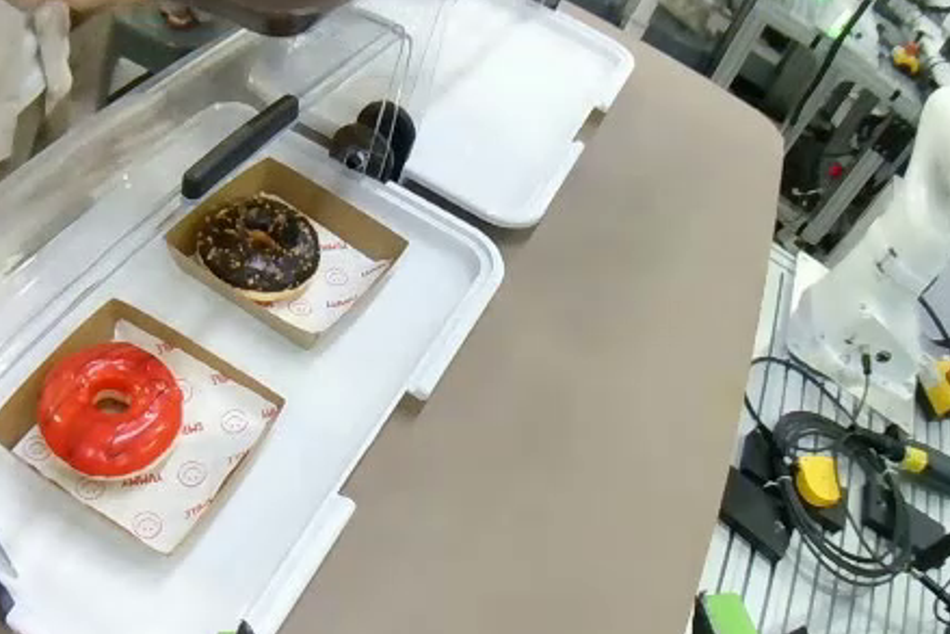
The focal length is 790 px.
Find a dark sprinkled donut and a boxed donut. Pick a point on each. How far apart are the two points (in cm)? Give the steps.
Dark sprinkled donut: at (258, 245), depth ≈ 55.7 cm
Boxed donut: at (358, 252), depth ≈ 61.1 cm
Offset in the image plane ≈ 7.0 cm
Depth offset = 61.1 - 55.7 = 5.4 cm
Straight-line distance = √(offset in the image plane² + depth offset²) = √(7.0² + 5.4²) = 8.8 cm
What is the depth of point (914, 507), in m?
0.853
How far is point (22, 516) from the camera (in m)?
0.427
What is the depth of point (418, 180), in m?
0.670
